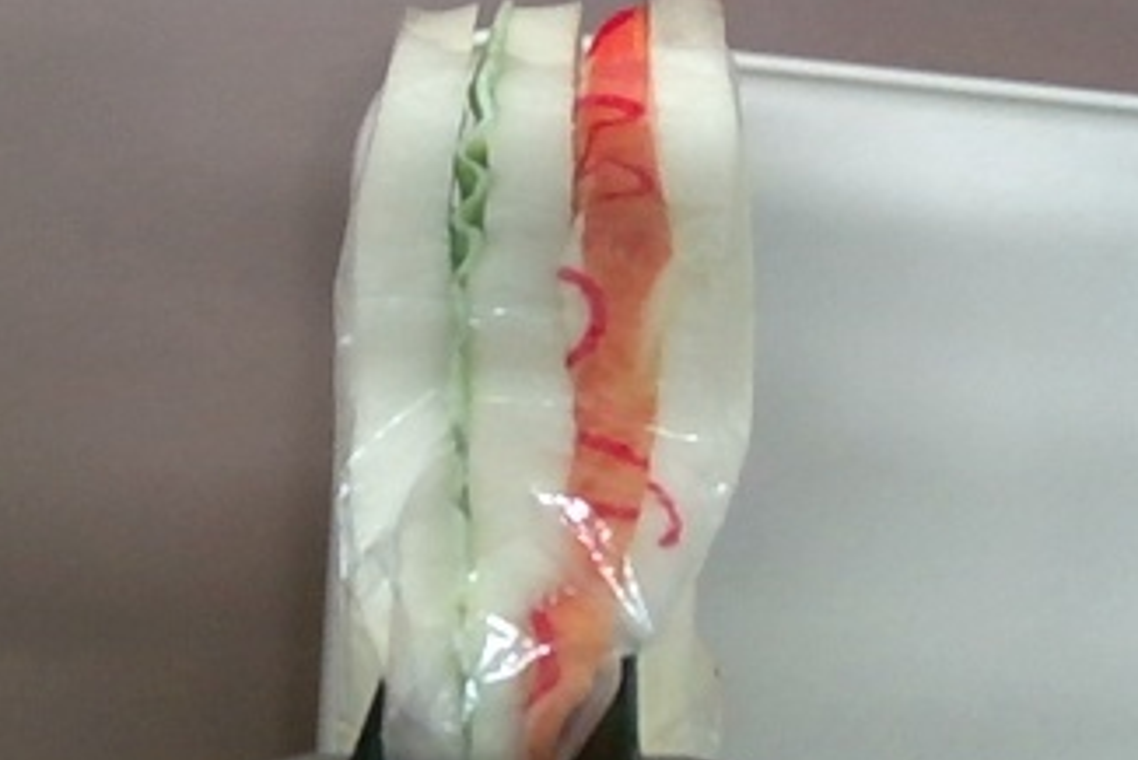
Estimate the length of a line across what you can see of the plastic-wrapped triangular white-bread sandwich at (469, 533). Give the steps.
True size ≈ 4.2 cm
Opposite edges: (334, 528), (712, 544)
Size in pixels = sqrt((712 - 334)^2 + (544 - 528)^2) = 378 px
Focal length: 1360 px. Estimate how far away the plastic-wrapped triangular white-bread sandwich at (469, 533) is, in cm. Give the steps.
Depth = focal length * true size / size in pixels = 1360 * 4.2 / 378 = 15.1 cm
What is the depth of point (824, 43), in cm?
33.0
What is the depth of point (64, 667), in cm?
35.4
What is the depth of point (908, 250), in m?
0.339
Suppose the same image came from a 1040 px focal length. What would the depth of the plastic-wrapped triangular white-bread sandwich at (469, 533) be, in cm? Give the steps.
Depth = focal length * true size / size in pixels = 1040 * 4.2 / 378 = 11.6 cm
